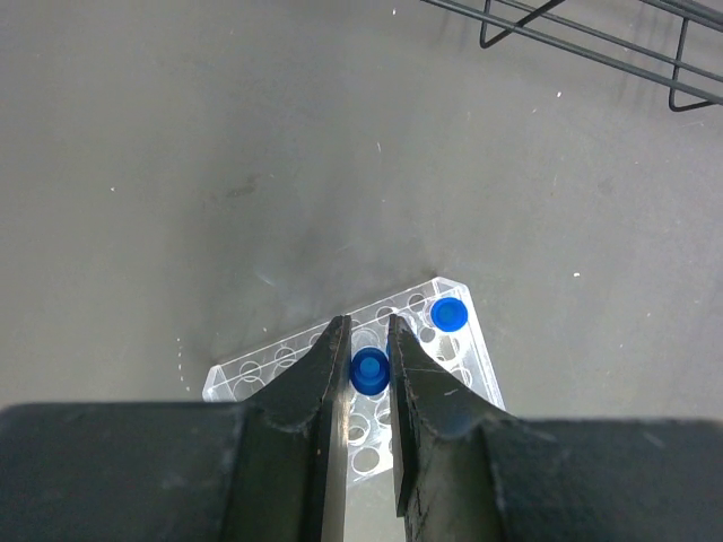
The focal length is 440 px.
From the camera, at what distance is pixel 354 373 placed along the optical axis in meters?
0.140

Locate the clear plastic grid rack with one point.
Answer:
(465,364)

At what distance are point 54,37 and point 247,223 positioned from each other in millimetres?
115

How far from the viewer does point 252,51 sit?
0.213 m

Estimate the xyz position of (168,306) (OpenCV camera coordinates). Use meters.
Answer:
(-0.098, 0.017, 0.218)

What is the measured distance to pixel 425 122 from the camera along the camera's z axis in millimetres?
236

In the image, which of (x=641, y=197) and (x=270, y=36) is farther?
(x=641, y=197)

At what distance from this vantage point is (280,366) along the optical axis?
0.232m

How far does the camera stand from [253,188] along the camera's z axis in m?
0.220

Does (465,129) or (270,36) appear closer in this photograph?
(270,36)

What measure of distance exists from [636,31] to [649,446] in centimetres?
30.7

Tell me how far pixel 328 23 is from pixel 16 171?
16.1cm

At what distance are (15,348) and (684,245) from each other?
38.4 centimetres

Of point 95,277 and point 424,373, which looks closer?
point 424,373

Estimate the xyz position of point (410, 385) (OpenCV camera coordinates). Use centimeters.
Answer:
(0.9, 2.3, 8.8)

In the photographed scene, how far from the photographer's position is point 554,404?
0.905 feet

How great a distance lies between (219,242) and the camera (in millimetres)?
220

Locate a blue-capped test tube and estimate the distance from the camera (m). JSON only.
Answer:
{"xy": [367, 370], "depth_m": 0.144}

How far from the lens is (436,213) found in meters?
0.244
